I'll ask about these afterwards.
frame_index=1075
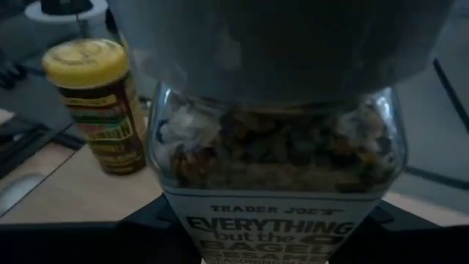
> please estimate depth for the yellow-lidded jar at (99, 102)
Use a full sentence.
Seen from the camera, the yellow-lidded jar at (99, 102) lies at a depth of 15.0 cm.
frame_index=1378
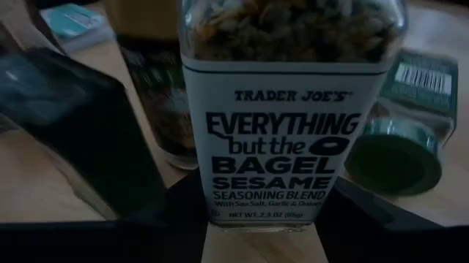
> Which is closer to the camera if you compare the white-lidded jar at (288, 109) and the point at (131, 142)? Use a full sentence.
Looking at the white-lidded jar at (288, 109) and the point at (131, 142), the camera sits closer to the white-lidded jar at (288, 109).
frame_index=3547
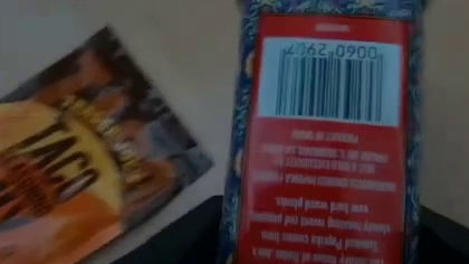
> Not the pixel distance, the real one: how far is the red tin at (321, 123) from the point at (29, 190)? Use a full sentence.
The distance of the red tin at (321, 123) from the point at (29, 190) is about 12.3 cm.
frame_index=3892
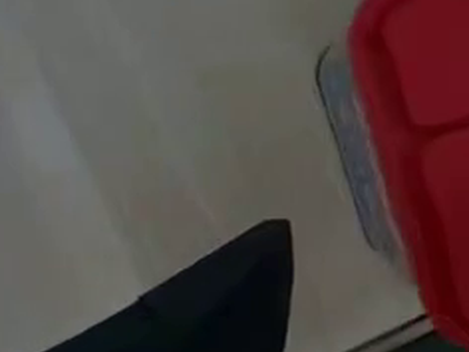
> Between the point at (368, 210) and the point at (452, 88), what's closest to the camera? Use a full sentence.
Between the point at (368, 210) and the point at (452, 88), the one more in the foreground is the point at (452, 88).
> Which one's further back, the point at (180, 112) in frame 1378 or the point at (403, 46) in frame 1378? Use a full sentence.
Of the point at (180, 112) in frame 1378 and the point at (403, 46) in frame 1378, the one sitting further away is the point at (403, 46) in frame 1378.
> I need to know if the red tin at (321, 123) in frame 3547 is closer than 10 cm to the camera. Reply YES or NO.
YES
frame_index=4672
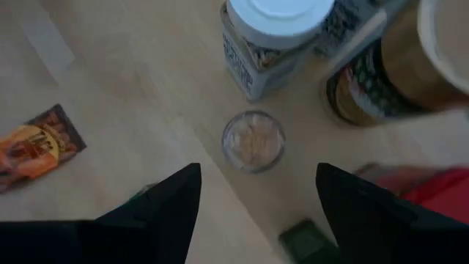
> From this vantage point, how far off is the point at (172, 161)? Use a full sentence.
The camera is separated from the point at (172, 161) by 33.9 cm.
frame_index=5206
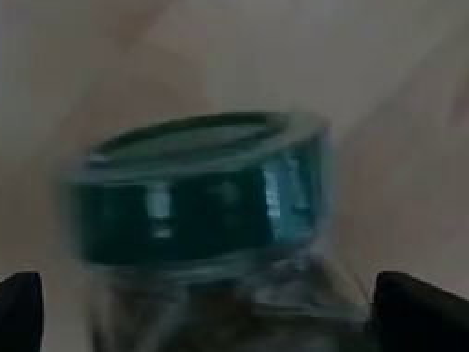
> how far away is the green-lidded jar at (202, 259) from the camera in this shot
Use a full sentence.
The z-distance from the camera to the green-lidded jar at (202, 259) is 8.2 cm.
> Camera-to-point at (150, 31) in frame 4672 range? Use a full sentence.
The depth of the point at (150, 31) in frame 4672 is 35.7 cm.
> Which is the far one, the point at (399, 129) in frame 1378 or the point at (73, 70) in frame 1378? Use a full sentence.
Depth comparison of the point at (399, 129) in frame 1378 and the point at (73, 70) in frame 1378: the farther is the point at (399, 129) in frame 1378.
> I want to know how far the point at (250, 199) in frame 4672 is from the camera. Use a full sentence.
The camera sees the point at (250, 199) in frame 4672 at a depth of 33.3 cm.
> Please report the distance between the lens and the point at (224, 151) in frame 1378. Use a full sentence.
From where the picture was taken, the point at (224, 151) in frame 1378 is about 6.3 cm away.
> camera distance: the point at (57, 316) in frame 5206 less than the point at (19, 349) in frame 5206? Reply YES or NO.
NO
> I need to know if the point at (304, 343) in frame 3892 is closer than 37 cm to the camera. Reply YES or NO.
YES
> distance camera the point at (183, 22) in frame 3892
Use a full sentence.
The point at (183, 22) in frame 3892 sits 18.0 cm from the camera.
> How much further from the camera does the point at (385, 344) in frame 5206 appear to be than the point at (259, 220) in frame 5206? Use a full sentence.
How much farther the point at (385, 344) in frame 5206 is than the point at (259, 220) in frame 5206 from the camera: 2.4 cm.
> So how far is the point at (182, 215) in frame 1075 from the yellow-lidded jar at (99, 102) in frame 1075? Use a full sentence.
The actual distance between the point at (182, 215) in frame 1075 and the yellow-lidded jar at (99, 102) in frame 1075 is close to 12.2 cm.
